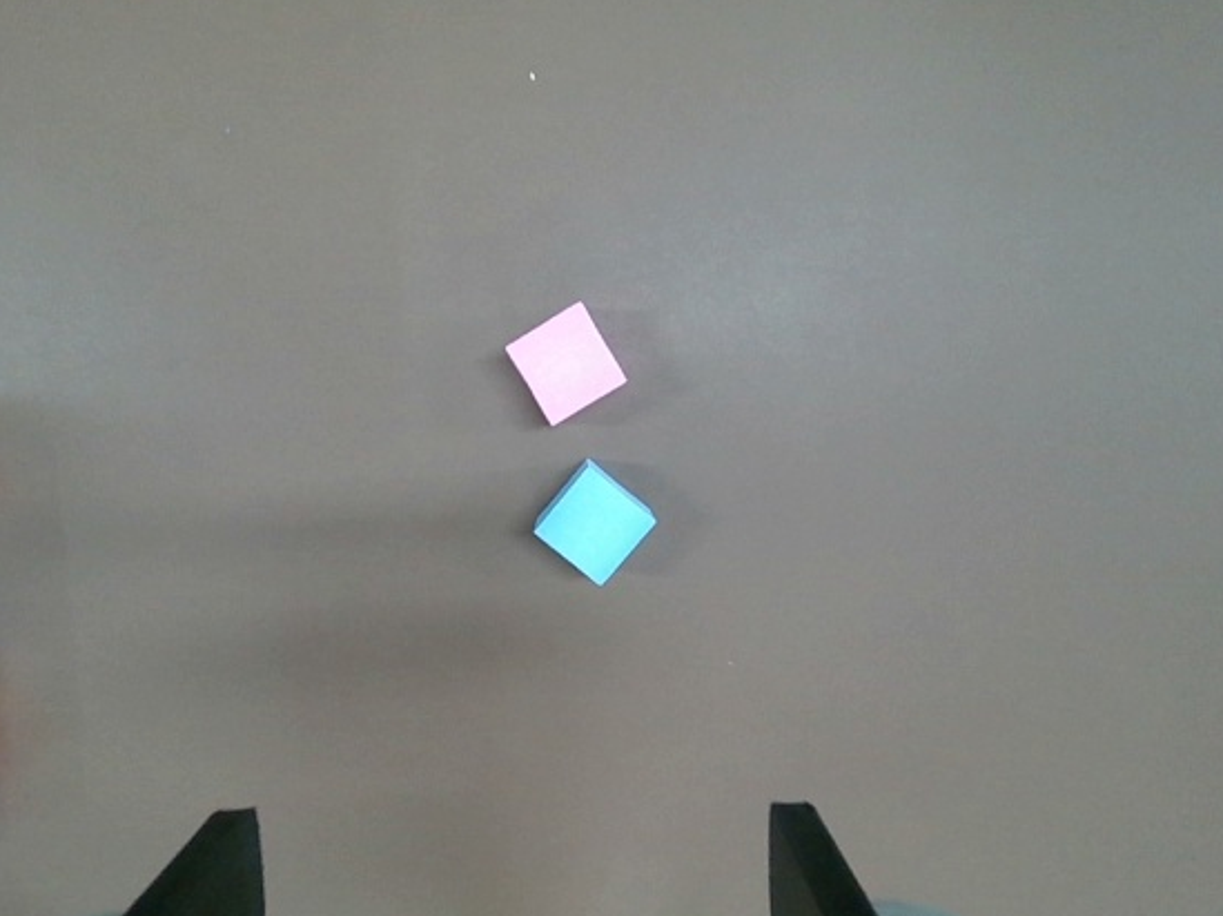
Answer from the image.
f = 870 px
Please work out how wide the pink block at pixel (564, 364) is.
about 2.3 inches
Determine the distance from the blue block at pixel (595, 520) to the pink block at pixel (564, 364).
about 4.2 inches
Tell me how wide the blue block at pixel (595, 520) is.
about 2.5 inches
